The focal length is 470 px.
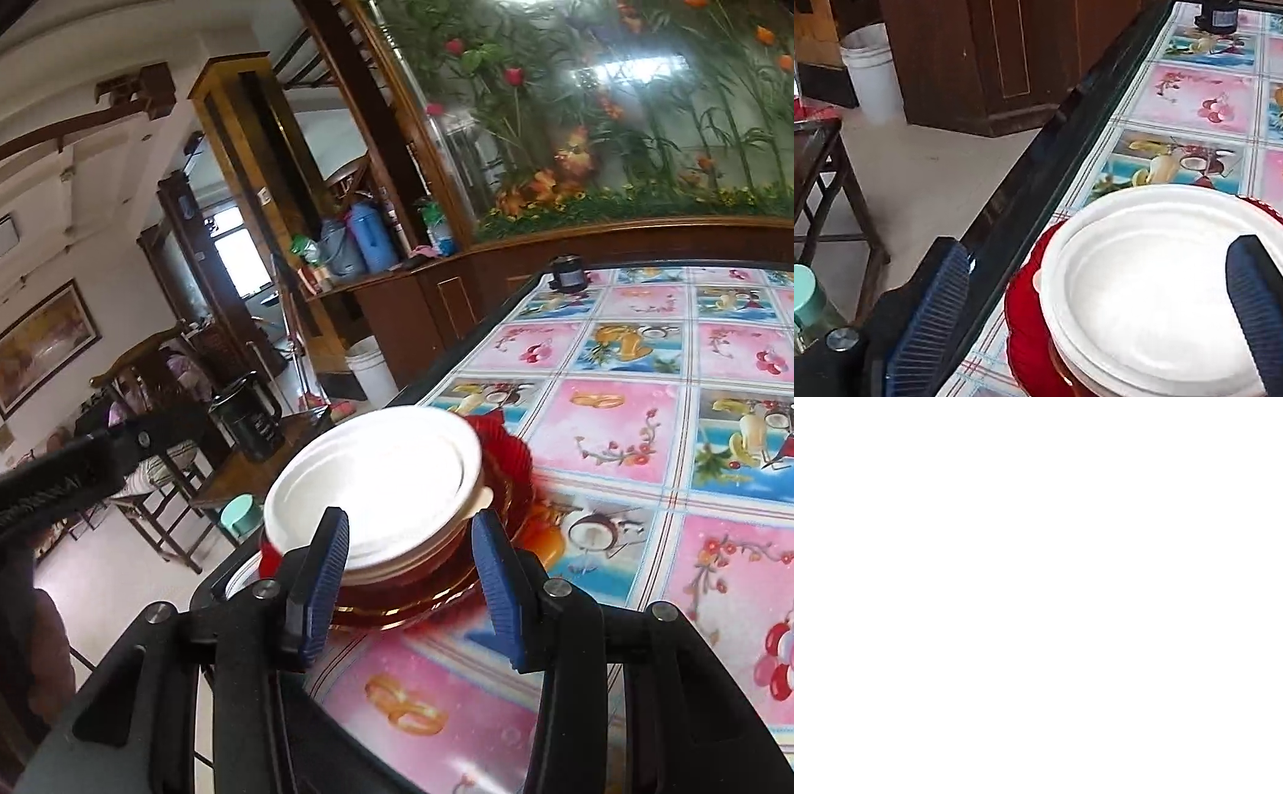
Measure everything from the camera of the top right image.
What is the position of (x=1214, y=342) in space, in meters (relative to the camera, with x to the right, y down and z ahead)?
(0.085, 0.075, 0.217)

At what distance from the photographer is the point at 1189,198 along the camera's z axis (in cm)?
27.9

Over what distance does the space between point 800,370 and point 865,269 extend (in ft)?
4.21

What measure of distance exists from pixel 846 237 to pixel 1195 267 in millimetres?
1276

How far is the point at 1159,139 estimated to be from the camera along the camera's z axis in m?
0.45

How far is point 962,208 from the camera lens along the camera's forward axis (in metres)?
1.53

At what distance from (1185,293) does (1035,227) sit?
15.7cm

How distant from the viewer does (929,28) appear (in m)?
1.61

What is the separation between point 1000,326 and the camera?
307 millimetres

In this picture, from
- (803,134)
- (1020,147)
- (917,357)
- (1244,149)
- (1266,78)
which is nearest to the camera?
(917,357)

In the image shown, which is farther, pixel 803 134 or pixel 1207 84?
pixel 803 134

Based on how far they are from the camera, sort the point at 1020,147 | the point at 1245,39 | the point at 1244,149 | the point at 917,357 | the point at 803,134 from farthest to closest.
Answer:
the point at 1020,147 → the point at 803,134 → the point at 1245,39 → the point at 1244,149 → the point at 917,357

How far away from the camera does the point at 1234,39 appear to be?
616mm

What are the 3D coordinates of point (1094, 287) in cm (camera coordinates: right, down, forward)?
(3.0, 4.9, 25.5)

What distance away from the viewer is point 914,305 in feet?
0.31

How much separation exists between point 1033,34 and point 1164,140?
4.220 feet

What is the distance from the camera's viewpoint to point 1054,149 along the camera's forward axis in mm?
455

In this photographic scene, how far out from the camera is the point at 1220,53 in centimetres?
58.1

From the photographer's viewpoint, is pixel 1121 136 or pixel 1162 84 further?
pixel 1162 84

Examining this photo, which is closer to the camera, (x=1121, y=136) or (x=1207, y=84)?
(x=1121, y=136)

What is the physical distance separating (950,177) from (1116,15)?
31.71 inches

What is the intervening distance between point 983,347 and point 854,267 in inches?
45.18

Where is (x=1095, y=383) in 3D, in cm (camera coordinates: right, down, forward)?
(2.4, 8.6, 20.5)
